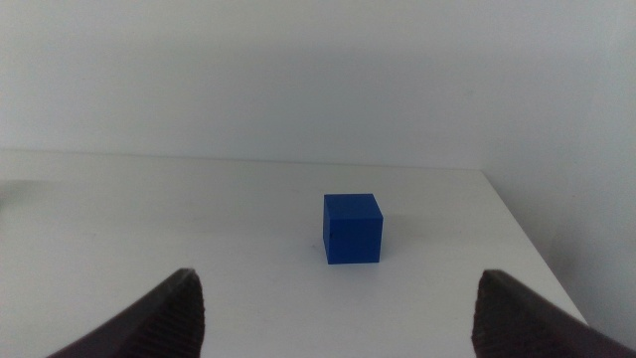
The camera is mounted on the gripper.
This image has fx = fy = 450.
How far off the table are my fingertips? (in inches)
The drop is 6.7 inches.
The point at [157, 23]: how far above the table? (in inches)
It's 7.5 inches up.
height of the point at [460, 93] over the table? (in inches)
Its height is 4.4 inches.
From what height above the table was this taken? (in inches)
The camera is at 9.8 inches.
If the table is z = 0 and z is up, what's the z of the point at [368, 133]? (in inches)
It's 2.0 inches up.
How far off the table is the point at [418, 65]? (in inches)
Its height is 5.8 inches.
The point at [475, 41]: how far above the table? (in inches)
It's 7.1 inches up.
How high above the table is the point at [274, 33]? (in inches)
It's 7.2 inches up.
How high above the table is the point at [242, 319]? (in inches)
Its height is 0.0 inches.
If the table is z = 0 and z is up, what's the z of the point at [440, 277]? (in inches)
Its height is 0.0 inches.
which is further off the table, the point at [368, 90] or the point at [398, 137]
It's the point at [368, 90].
